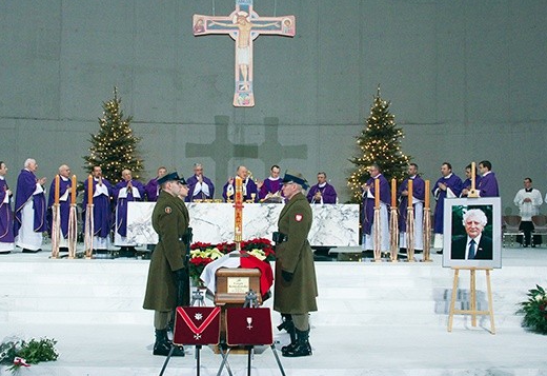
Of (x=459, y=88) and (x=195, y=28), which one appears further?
(x=459, y=88)

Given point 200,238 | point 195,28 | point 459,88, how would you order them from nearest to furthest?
1. point 200,238
2. point 195,28
3. point 459,88

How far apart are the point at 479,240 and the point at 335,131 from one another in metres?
10.2

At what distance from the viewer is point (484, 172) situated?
11414 millimetres

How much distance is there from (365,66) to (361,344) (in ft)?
39.3

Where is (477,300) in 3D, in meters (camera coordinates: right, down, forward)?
(2.85, 1.57, 9.53)

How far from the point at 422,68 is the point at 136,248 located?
8.85 metres

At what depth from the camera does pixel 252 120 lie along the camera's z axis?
18307mm

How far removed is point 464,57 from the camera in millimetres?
18009

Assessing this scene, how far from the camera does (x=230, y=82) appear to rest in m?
18.4

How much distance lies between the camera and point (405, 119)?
18160mm

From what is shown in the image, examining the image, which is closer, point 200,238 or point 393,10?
point 200,238

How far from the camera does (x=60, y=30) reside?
17.8 metres

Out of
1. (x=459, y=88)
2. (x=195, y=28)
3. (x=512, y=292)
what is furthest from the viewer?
(x=459, y=88)

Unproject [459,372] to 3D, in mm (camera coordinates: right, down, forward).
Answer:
(1736, 1722, 6375)

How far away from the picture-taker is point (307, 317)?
716 centimetres

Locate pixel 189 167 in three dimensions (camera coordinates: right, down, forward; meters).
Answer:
(-2.22, -0.53, 18.15)

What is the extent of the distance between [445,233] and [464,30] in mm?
11106

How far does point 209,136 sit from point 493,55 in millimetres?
7760

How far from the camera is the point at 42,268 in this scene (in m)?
10.2

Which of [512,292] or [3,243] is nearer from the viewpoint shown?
[512,292]

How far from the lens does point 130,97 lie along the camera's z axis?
59.2 ft

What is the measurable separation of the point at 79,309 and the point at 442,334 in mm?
4747
